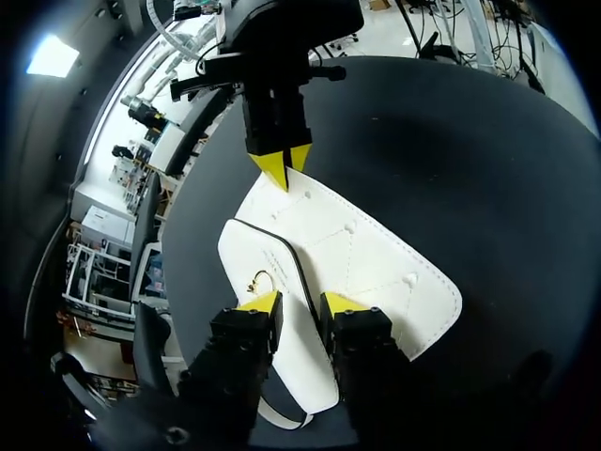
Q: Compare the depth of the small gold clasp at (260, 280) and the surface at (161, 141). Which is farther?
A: The surface at (161, 141).
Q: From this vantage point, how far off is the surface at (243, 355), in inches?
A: I'd estimate 2.6in.
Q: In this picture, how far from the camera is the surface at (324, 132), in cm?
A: Its depth is about 24.5cm.
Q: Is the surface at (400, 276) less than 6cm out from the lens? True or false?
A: false
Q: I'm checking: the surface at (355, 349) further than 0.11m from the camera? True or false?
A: false
